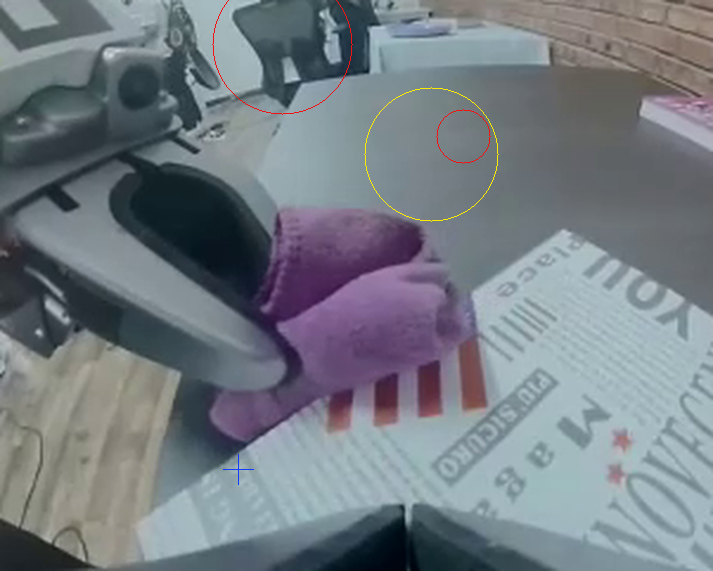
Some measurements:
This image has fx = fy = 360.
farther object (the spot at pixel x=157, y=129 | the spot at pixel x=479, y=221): the spot at pixel x=479, y=221
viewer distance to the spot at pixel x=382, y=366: 11 cm
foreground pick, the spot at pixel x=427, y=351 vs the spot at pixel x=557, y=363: the spot at pixel x=427, y=351
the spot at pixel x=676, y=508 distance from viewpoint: 8 cm
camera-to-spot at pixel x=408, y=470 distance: 11 cm
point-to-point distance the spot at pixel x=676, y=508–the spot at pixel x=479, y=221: 23 cm
